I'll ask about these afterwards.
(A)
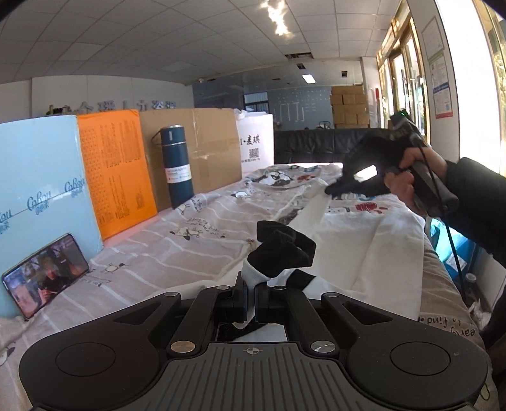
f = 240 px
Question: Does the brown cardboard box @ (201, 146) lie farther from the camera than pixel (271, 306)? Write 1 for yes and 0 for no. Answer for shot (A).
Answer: 1

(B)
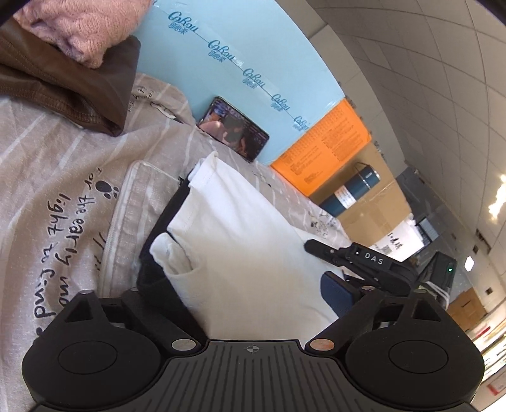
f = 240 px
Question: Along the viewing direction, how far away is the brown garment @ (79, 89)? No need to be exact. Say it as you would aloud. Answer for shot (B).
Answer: Thirteen centimetres.

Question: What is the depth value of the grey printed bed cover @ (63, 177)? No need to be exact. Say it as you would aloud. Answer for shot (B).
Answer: Twelve centimetres.

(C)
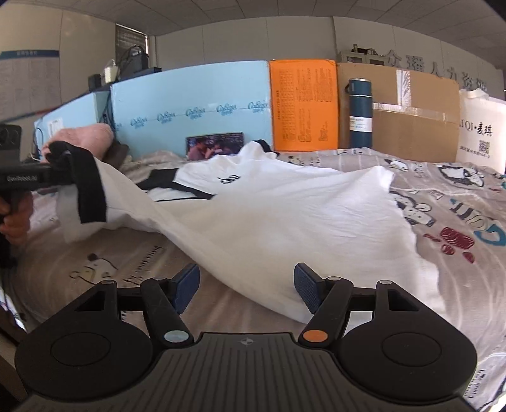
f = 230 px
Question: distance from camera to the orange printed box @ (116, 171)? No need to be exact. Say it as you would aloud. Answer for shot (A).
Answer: Forty-eight centimetres.

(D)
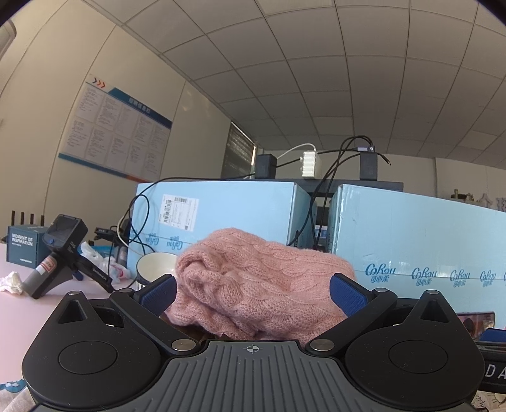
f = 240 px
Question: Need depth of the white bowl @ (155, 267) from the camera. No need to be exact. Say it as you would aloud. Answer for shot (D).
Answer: Forty-eight centimetres.

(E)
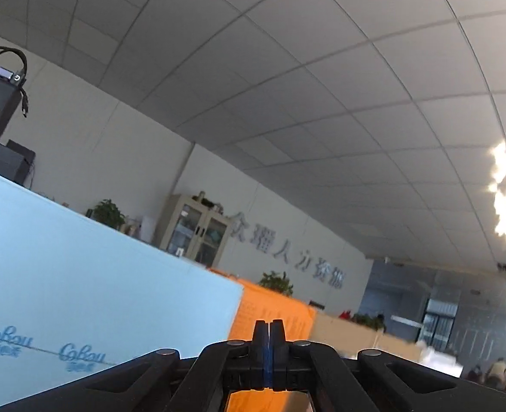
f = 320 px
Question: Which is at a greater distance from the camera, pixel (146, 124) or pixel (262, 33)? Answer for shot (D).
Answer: Pixel (146, 124).

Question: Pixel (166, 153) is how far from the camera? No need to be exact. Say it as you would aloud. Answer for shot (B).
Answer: Twenty-four centimetres.

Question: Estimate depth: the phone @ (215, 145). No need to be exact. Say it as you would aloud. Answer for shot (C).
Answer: Sixty-three centimetres.

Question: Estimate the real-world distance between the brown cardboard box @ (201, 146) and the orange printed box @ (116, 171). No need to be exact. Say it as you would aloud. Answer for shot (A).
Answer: Thirty-one centimetres.

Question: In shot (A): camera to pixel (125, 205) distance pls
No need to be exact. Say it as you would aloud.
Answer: Fifty-one centimetres.

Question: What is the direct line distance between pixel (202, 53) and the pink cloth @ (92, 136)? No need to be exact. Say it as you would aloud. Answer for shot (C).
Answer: Three hundred ninety-eight centimetres.

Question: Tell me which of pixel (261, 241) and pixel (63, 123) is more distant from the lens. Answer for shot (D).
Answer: Pixel (63, 123).

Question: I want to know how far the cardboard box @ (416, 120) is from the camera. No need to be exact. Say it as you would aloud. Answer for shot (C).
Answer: Fifty-two centimetres.

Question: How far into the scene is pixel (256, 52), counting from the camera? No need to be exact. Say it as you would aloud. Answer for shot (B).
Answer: Thirty-four centimetres.

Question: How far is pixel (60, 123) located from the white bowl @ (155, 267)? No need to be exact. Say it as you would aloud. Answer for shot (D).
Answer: One hundred eighty-two centimetres.

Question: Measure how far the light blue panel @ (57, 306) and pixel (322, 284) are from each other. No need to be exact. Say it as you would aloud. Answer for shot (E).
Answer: Five hundred fifty-two centimetres.

